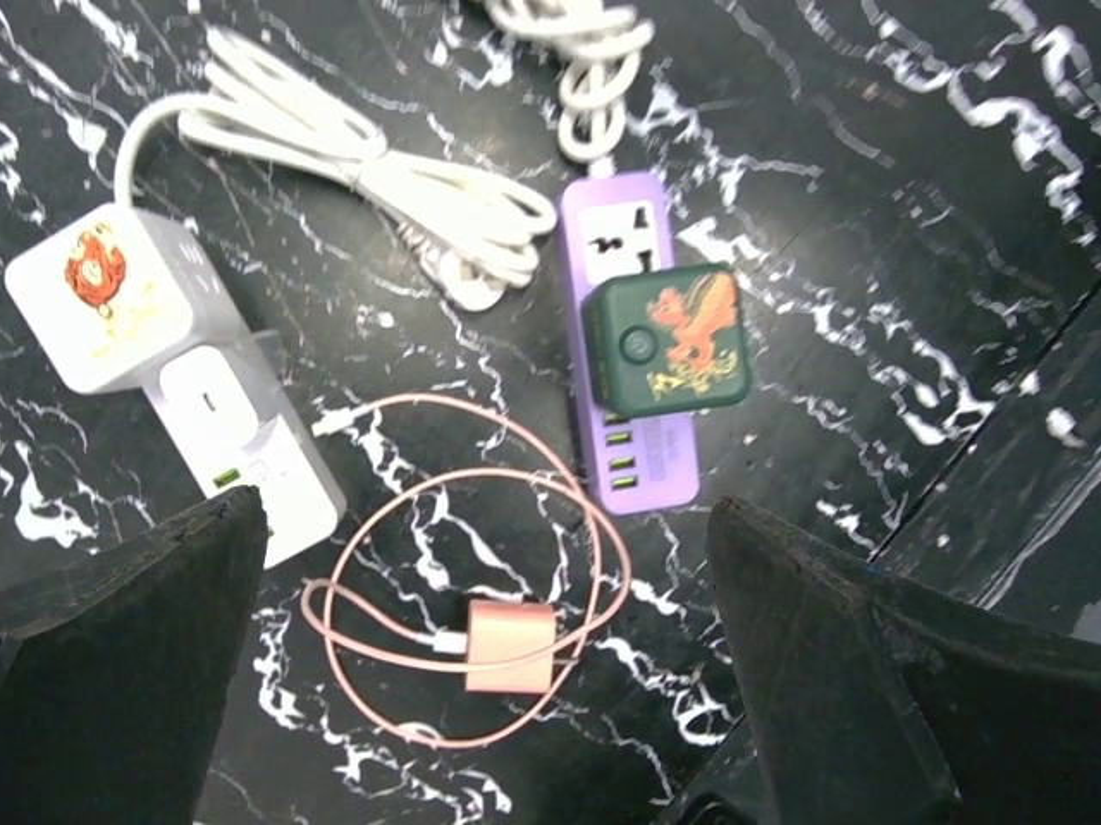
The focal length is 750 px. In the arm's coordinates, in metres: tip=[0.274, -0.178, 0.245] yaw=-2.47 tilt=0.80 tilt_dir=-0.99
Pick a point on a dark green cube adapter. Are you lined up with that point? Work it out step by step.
Dark green cube adapter: at (663, 317)
Where the gripper would land, going straight down: (448, 417)
Error right in the image ≈ 0.080 m
Error up in the image ≈ 0.046 m
Image right, in the arm's axes = (cos(yaw), sin(yaw)) = (cos(-2.47), sin(-2.47)) = (-0.783, -0.622)
Image up, in the arm's axes = (-sin(yaw), cos(yaw)) = (0.622, -0.783)
Move = error right × image right + error up × image up = 0.080 × (-0.783, -0.622) + 0.046 × (0.622, -0.783) = (-0.034, -0.086) m
Target = tip + move = (0.274, -0.178) + (-0.034, -0.086) = (0.240, -0.264) m
Length of the move = √((-0.034)² + (-0.086)²) = 0.092 m
Lined up (within 0.02 m)? 0.092 ≥ 0.02, so no
